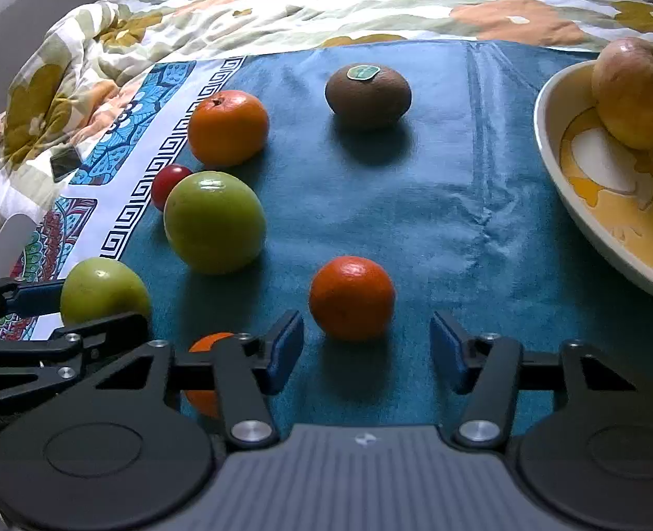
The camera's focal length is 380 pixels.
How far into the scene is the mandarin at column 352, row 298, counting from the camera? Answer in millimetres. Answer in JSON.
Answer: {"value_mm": 138}
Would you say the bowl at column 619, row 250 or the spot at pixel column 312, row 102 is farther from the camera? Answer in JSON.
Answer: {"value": "spot at pixel column 312, row 102"}
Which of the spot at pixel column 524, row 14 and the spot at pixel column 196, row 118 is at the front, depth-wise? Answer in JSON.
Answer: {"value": "spot at pixel column 196, row 118"}
